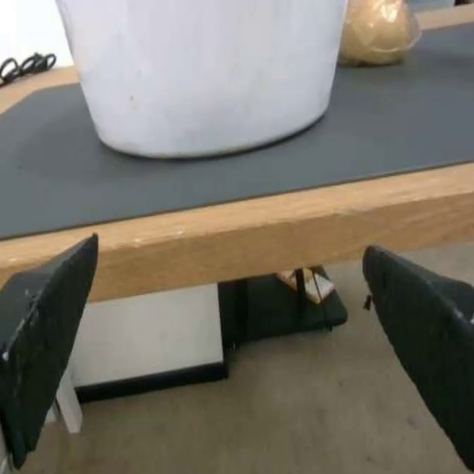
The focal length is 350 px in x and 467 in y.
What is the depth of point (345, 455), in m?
0.901
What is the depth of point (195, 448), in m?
0.967
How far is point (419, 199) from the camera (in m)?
0.169
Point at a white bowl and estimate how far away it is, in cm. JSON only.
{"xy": [203, 71], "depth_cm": 20.5}
